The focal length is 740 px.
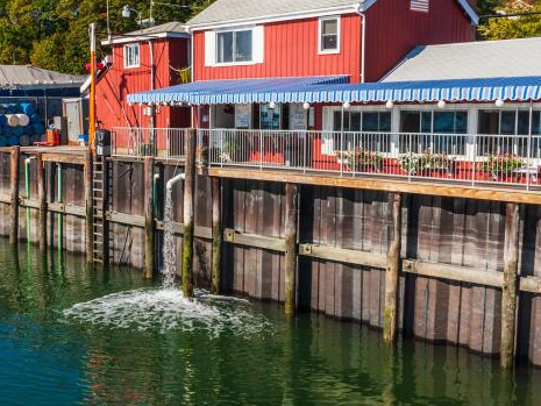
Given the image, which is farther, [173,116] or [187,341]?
[173,116]

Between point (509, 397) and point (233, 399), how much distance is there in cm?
600

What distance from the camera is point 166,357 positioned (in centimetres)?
1897

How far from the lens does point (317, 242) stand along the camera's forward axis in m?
21.5

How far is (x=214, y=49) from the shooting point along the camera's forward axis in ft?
101

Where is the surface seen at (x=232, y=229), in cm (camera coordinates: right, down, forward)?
(-123, 85, 2344)

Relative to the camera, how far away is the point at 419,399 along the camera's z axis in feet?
55.2

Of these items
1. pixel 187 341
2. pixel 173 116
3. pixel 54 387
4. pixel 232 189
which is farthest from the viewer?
pixel 173 116

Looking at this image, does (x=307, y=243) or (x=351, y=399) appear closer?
(x=351, y=399)

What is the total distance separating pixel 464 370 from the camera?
18061 mm

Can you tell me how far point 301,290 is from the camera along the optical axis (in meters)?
22.0

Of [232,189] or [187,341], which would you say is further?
[232,189]

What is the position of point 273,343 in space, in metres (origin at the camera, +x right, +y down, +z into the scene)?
(0.08, 3.74, 19.80)

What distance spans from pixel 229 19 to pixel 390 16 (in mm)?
6447

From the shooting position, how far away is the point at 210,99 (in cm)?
2593

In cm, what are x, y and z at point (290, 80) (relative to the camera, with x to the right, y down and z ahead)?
(70, -444, 2689)

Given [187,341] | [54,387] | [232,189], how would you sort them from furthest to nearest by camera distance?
1. [232,189]
2. [187,341]
3. [54,387]

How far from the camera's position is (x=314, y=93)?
75.4ft

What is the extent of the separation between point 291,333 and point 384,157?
643 cm

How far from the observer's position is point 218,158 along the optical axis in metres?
25.1

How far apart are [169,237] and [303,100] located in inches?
264

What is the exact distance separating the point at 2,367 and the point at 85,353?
2146 mm

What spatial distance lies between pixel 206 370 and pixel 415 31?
16469mm
